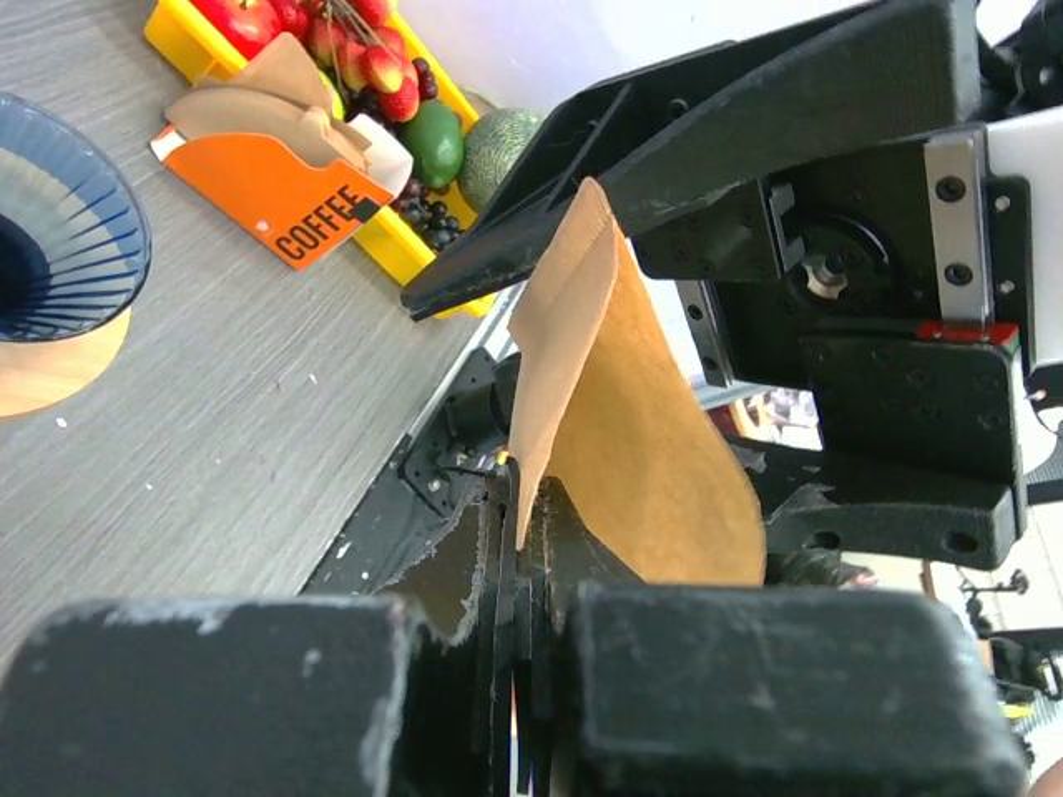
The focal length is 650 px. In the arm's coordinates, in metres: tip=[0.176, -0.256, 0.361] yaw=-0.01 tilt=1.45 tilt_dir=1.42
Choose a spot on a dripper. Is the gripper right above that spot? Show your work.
Dripper: pixel (50, 249)
Where the gripper would land: (22, 639)
Gap right in the image ≈ -0.076 m (measured parallel to the ground, though from here the point appears right of the landing spot)
Gap up in the image ≈ 0.129 m
Image right, in the arm's axes = (cos(yaw), sin(yaw)) = (cos(-0.01), sin(-0.01)) = (1.000, -0.010)
Image up, in the arm's axes = (-sin(yaw), cos(yaw)) = (0.010, 1.000)
Move = gap right * image right + gap up * image up = -0.076 * (1.000, -0.010) + 0.129 * (0.010, 1.000) = (-0.075, 0.130) m
Goal = tip + move = (0.176, -0.256) + (-0.075, 0.130) = (0.101, -0.126) m
Length of the move = sqrt((-0.075)^2 + 0.130^2) = 0.150 m
Lined up (within 0.02 m)? 0.150 >= 0.02, so no
